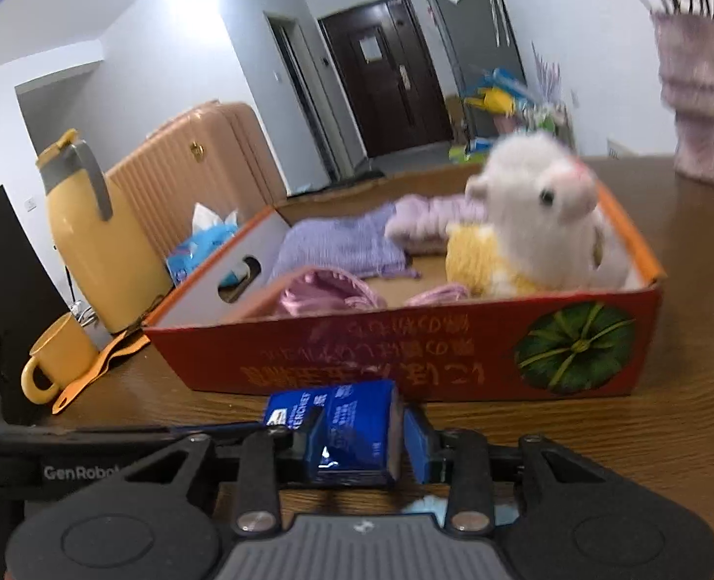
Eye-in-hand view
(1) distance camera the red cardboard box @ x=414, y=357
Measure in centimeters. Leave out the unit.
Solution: 17.0
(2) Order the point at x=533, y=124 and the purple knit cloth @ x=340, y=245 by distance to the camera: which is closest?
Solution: purple knit cloth @ x=340, y=245
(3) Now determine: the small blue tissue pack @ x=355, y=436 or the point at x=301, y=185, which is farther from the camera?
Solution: point at x=301, y=185
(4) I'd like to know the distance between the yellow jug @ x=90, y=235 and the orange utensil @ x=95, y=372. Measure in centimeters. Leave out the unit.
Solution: 18.8
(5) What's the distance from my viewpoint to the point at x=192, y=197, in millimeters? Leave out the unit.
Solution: 513
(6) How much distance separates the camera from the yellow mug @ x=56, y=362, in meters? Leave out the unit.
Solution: 0.367
